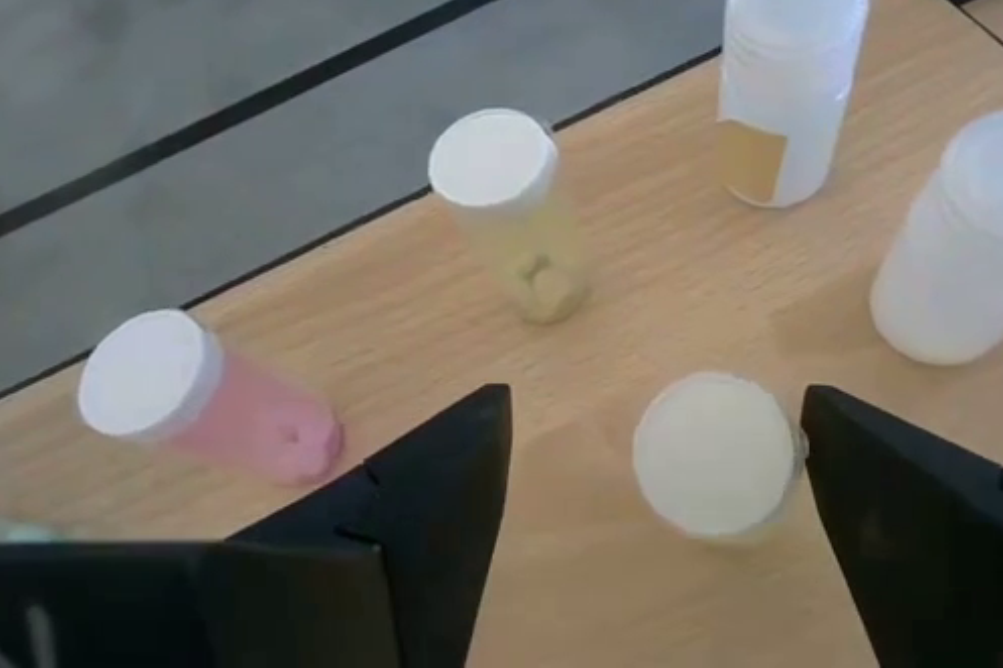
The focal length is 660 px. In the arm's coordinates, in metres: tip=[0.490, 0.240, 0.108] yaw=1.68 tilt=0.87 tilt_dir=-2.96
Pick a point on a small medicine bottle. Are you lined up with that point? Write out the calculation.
Small medicine bottle: pixel (493, 160)
Going straight down, the gripper lands at: (655, 424)
Offset right in the image ~ -0.031 m
Offset up in the image ~ 0.059 m
Image right, in the arm's axes = (cos(yaw), sin(yaw)) = (cos(1.68), sin(1.68)) = (-0.109, 0.994)
Image up, in the arm's axes = (-sin(yaw), cos(yaw)) = (-0.994, -0.109)
Move = offset right * image right + offset up * image up = -0.031 * (-0.109, 0.994) + 0.059 * (-0.994, -0.109) = (-0.055, -0.037) m
Goal = tip + move = (0.490, 0.240) + (-0.055, -0.037) = (0.435, 0.203) m
Length of the move = sqrt((-0.055)**2 + (-0.037)**2) = 0.066 m
Lined up (within 0.02 m)? 0.066 >= 0.02, so no
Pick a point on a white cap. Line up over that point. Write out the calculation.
White cap: pixel (152, 374)
Going straight down, the gripper lands at: (655, 424)
Offset right in the image ~ -0.098 m
Offset up in the image ~ 0.015 m
Image right, in the arm's axes = (cos(yaw), sin(yaw)) = (cos(1.68), sin(1.68)) = (-0.109, 0.994)
Image up, in the arm's axes = (-sin(yaw), cos(yaw)) = (-0.994, -0.109)
Move = offset right * image right + offset up * image up = -0.098 * (-0.109, 0.994) + 0.015 * (-0.994, -0.109) = (-0.004, -0.099) m
Goal = tip + move = (0.490, 0.240) + (-0.004, -0.099) = (0.486, 0.141) m
Length of the move = sqrt((-0.004)**2 + (-0.099)**2) = 0.099 m
Lined up before moving (within 0.02 m)? 0.099 >= 0.02, so no
